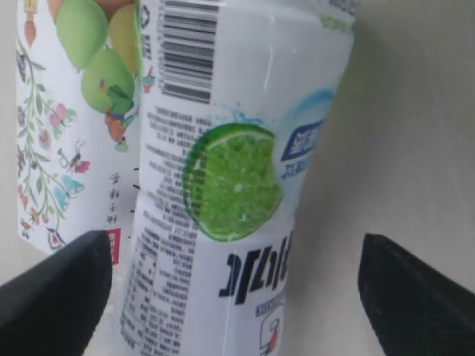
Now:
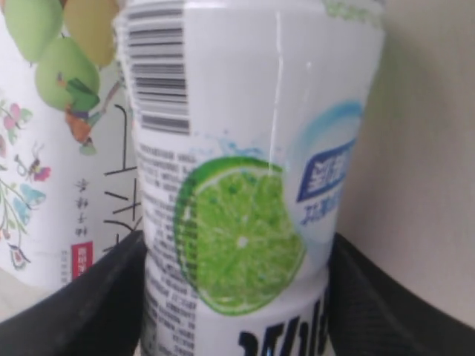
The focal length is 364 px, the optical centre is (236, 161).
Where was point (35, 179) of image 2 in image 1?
[76, 171]
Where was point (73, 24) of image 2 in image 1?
[116, 38]
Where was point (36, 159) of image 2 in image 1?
[78, 154]
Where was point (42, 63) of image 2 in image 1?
[88, 70]
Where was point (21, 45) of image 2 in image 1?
[70, 54]
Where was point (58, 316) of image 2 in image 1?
on the gripper
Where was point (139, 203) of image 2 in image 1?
hidden
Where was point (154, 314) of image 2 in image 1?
moved
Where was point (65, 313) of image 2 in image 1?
on the gripper
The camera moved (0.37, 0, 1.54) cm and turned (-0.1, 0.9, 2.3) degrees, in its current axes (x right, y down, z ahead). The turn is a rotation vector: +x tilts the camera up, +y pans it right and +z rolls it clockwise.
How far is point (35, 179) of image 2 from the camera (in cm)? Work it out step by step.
Match in image 1: (76, 171)
Lens distortion: small
Corrected for the turn = (76, 171) rotated by (0.1, -0.9, -2.3) degrees = (70, 177)
Shift in x = 70 - 35 = 35 px
Pixels from centre = 70 - 236 = -166 px
Depth = (focal length × move right - pixels from centre × move ahead) / shift = (364 × 0.37 - (-166) × 1.54) / 35 = (134.68 - (-255.64)) / 35 = 390.32 / 35 = 11.2 cm
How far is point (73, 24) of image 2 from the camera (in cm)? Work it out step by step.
Match in image 1: (116, 38)
Lens distortion: small
Corrected for the turn = (116, 38) rotated by (0.1, -0.9, -2.3) degrees = (105, 42)
Shift in x = 105 - 73 = 32 px
Pixels from centre = 105 - 236 = -131 px
Depth = (focal length × move right - pixels from centre × move ahead) / shift = (364 × 0.37 - (-131) × 1.54) / 32 = (134.68 - (-201.74)) / 32 = 336.42 / 32 = 10.5 cm
